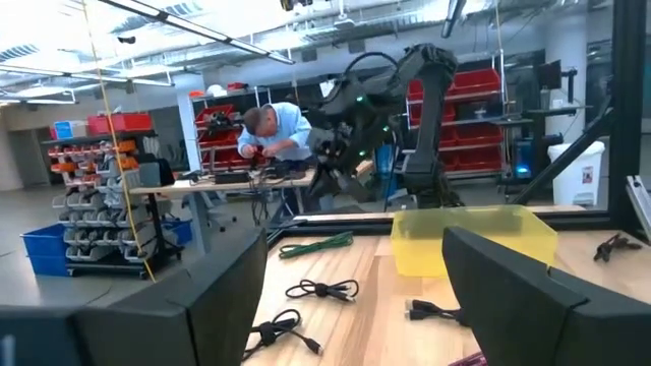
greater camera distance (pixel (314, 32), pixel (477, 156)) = pixel (314, 32)
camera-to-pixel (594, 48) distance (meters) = 3.91
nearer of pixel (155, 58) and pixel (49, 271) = pixel (49, 271)
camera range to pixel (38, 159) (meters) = 4.70
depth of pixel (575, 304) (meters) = 0.06
